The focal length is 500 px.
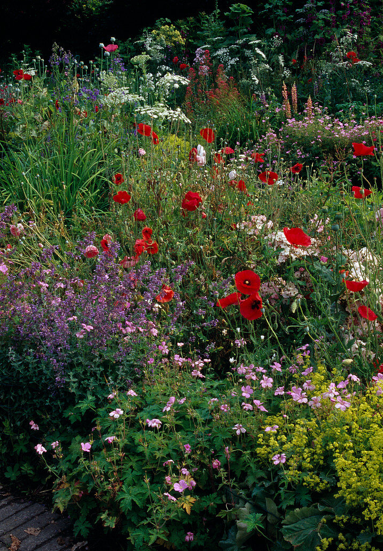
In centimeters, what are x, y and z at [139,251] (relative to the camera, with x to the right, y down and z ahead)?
(-32, -15, 315)

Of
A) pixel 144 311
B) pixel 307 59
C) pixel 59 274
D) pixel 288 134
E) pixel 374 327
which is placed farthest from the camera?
pixel 307 59

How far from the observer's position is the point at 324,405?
211 centimetres

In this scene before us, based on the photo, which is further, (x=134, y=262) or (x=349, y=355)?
(x=134, y=262)

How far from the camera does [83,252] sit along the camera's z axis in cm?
351

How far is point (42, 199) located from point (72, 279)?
4.09ft

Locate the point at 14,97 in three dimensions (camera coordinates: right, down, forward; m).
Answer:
(-2.22, -2.23, 6.31)

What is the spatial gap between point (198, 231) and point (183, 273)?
513 millimetres

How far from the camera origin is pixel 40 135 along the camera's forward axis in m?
5.52

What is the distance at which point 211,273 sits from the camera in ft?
11.9

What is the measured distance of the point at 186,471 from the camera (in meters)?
2.06

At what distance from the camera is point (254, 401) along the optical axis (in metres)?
2.19

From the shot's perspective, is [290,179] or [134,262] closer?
[134,262]

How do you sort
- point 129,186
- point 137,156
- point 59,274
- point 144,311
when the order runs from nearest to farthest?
point 144,311 < point 59,274 < point 129,186 < point 137,156

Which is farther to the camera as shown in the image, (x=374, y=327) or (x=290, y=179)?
(x=290, y=179)

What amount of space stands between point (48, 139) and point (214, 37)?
7.31 m

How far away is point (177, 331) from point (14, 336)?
0.94m

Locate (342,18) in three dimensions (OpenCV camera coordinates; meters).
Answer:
(2.97, -5.04, 9.88)

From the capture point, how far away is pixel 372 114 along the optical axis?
7361 millimetres

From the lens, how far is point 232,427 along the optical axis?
2.27m

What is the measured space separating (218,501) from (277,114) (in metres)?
6.36

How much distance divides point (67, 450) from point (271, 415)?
111 cm

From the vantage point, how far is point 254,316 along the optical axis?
2.46m
